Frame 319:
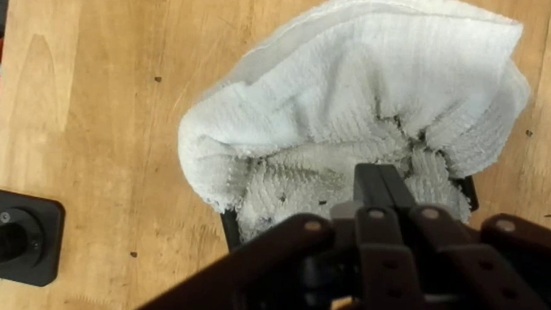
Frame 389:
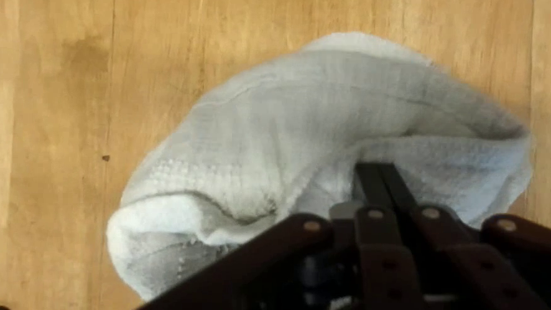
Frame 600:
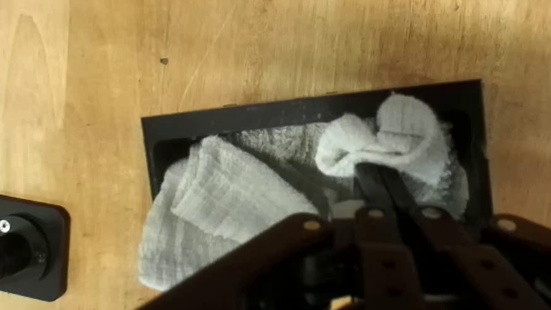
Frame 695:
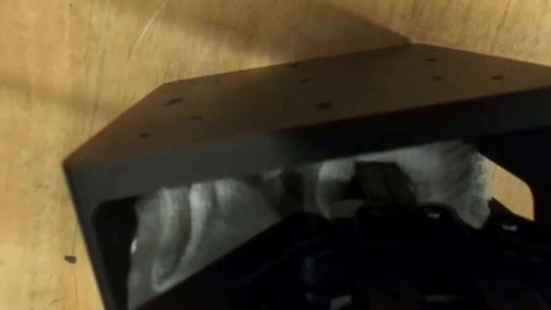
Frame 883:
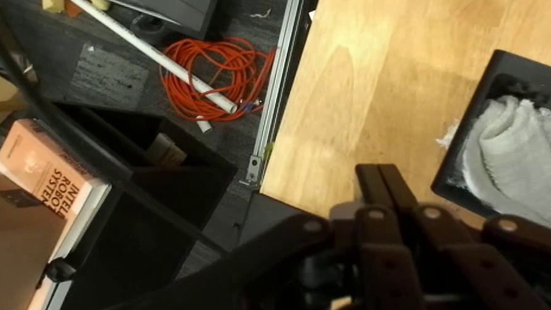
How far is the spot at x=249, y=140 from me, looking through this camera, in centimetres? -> 136.5
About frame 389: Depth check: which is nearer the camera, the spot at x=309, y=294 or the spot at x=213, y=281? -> spot at x=213, y=281
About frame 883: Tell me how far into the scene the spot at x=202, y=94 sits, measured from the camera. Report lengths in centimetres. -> 135.5
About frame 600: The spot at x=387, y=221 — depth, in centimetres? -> 12.3
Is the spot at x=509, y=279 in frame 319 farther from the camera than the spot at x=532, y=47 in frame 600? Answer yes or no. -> no
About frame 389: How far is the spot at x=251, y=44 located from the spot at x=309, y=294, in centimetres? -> 24.1
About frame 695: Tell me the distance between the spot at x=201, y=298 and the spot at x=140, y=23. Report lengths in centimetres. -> 17.3
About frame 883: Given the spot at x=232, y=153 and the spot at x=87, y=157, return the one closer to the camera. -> spot at x=87, y=157
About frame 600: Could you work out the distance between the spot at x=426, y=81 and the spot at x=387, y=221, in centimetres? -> 18.7
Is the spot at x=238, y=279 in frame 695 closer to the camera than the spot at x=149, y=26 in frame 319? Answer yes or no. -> yes
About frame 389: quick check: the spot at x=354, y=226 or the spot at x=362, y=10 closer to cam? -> spot at x=354, y=226
